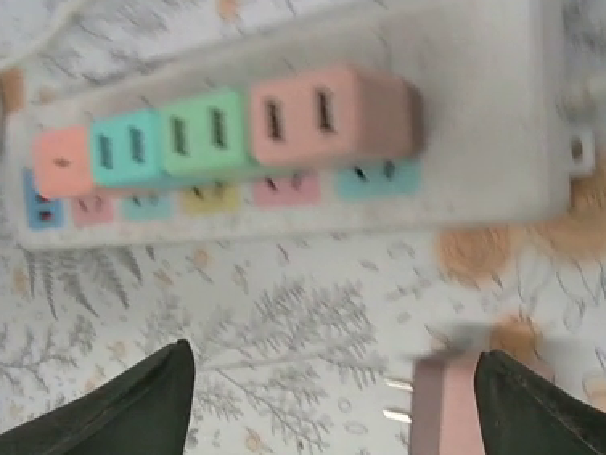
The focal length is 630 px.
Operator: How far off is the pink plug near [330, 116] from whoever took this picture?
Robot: 18.6 cm
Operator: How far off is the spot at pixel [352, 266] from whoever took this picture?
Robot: 27.1 cm
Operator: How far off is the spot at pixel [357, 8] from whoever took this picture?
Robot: 26.5 cm
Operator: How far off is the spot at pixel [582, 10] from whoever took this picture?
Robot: 21.3 cm
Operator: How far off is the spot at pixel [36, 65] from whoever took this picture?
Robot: 40.6 cm
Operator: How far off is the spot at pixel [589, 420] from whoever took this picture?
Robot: 9.4 cm
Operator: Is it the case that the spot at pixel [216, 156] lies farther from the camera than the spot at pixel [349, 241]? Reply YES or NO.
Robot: NO
